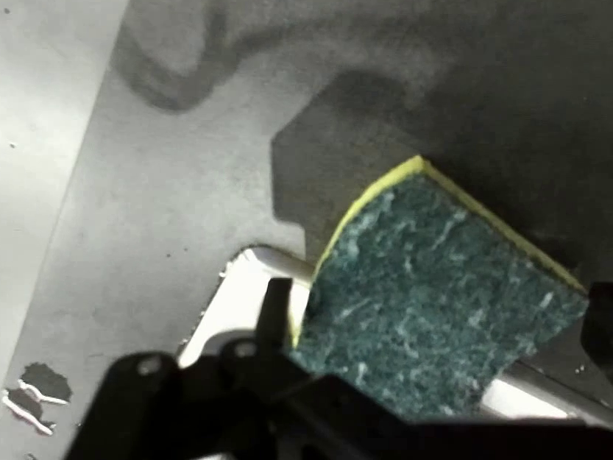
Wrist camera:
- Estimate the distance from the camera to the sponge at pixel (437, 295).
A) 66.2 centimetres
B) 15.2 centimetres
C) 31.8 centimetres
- B)
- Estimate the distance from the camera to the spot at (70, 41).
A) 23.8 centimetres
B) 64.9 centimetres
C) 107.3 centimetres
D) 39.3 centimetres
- C)
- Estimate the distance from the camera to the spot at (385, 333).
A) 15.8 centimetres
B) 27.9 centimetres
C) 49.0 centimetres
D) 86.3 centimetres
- A)
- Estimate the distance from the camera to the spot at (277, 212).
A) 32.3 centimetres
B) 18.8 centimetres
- B)
